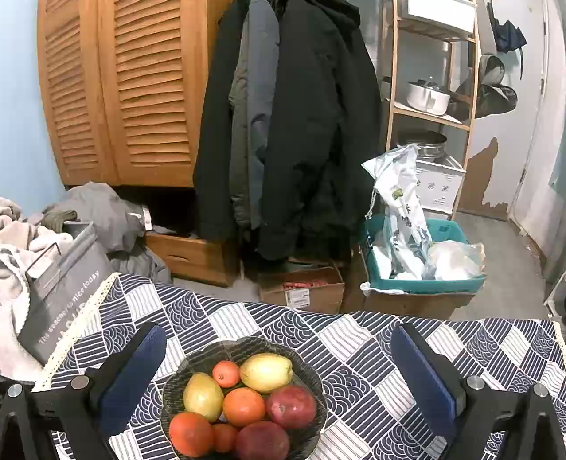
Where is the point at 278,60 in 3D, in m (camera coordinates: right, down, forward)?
(-0.008, -0.386, 0.532)

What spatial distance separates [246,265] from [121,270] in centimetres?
48.3

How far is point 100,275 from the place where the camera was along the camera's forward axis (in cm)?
54.1

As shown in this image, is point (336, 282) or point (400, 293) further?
point (336, 282)

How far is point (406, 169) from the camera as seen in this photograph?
679 mm

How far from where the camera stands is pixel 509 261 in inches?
47.46

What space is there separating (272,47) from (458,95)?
685 mm

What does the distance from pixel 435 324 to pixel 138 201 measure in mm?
1071

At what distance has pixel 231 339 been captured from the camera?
0.45 m

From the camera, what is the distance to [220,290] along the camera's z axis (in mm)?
1024

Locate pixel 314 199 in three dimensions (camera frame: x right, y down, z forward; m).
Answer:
(0.085, -0.084, 0.744)

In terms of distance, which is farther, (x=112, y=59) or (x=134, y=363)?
(x=112, y=59)

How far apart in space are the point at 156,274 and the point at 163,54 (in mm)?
764

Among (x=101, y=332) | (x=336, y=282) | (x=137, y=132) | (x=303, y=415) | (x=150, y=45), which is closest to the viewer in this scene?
(x=303, y=415)

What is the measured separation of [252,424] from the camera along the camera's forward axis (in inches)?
11.45

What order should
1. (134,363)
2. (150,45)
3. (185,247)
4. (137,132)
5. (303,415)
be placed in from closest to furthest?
(134,363)
(303,415)
(150,45)
(137,132)
(185,247)

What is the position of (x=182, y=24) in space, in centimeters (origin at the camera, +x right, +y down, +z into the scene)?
(-25.3, -53.9, 52.1)

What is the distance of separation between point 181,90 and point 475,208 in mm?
1931

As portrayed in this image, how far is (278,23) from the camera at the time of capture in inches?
20.49

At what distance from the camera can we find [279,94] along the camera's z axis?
55.0 cm

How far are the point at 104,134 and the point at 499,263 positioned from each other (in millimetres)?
1967

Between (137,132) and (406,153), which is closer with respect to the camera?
(406,153)

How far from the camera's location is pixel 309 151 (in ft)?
1.94
